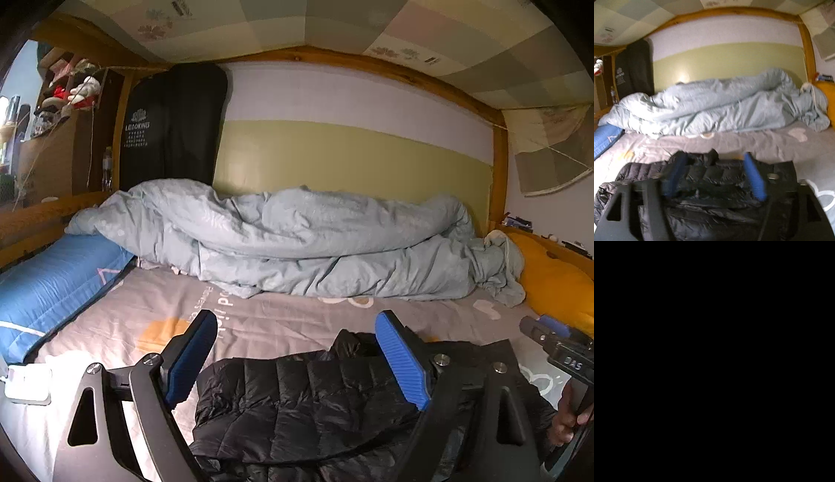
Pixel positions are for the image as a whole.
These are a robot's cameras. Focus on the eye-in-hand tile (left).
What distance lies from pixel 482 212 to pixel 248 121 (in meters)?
1.336

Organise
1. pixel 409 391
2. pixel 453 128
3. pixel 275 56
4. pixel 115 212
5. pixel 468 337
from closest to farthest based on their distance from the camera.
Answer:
pixel 409 391, pixel 468 337, pixel 115 212, pixel 275 56, pixel 453 128

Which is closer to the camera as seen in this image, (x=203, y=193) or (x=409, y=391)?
(x=409, y=391)

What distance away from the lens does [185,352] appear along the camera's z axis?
3.23 inches

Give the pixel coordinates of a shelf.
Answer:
[56,111]

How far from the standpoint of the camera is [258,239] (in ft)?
1.909

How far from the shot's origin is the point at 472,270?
0.655 meters

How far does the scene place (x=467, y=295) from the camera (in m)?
0.631

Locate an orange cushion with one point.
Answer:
(557, 289)

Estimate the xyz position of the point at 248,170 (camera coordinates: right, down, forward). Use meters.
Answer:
(-0.204, -0.336, 0.918)

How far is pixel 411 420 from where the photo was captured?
19.4cm

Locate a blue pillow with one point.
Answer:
[48,285]

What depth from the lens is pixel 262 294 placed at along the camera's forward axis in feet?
1.961

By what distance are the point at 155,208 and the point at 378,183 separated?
34.97 inches

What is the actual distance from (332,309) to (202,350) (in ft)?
1.613

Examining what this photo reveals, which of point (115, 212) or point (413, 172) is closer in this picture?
point (115, 212)

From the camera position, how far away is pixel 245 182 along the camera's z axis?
3.056 ft

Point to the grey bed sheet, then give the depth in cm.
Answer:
(282, 316), 52.6 cm

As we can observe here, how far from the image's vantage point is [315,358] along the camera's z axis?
1.206ft

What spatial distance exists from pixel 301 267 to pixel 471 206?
1058 millimetres

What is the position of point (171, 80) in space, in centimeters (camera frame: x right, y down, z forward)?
(-55.6, -75.4, 69.1)

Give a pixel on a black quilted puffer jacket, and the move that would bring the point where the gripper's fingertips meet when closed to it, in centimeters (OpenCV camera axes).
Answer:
[308, 404], offset (1.7, 17.2, 12.4)

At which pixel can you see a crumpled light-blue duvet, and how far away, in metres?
(290, 237), 0.592 metres
